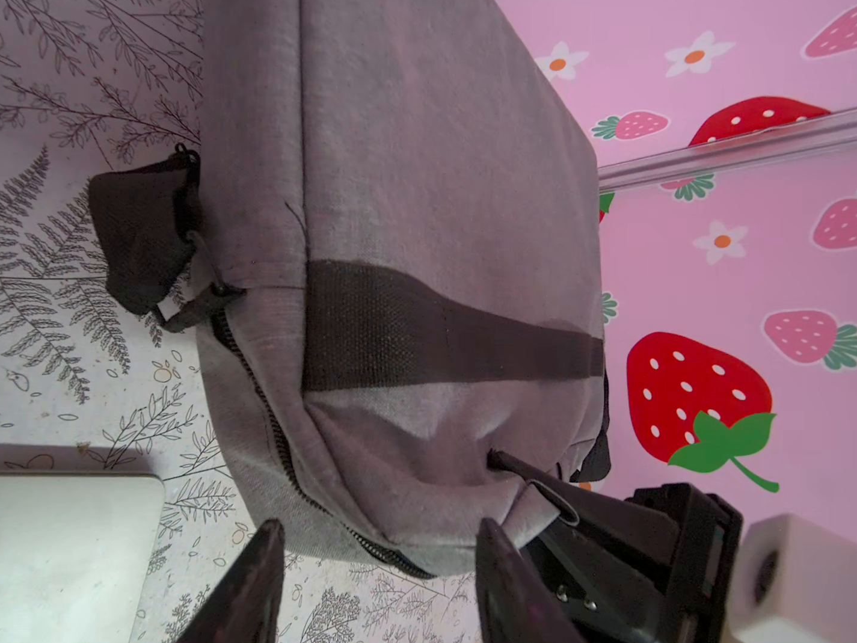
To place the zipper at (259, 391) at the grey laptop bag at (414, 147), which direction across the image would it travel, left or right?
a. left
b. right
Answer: b
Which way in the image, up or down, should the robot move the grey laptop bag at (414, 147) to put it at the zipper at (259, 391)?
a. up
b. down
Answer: b
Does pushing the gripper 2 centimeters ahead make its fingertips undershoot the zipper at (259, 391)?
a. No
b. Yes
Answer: b
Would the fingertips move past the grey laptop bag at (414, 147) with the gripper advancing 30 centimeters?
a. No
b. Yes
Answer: b
